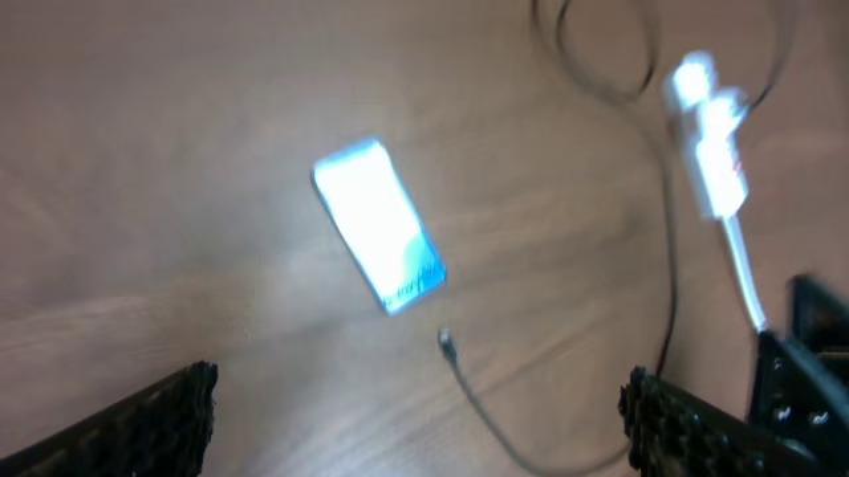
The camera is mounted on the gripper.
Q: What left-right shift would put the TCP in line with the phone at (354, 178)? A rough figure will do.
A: left by 7cm
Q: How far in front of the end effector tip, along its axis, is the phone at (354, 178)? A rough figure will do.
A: 32cm
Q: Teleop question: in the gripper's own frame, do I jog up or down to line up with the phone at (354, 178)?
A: down
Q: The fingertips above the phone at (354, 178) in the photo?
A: no
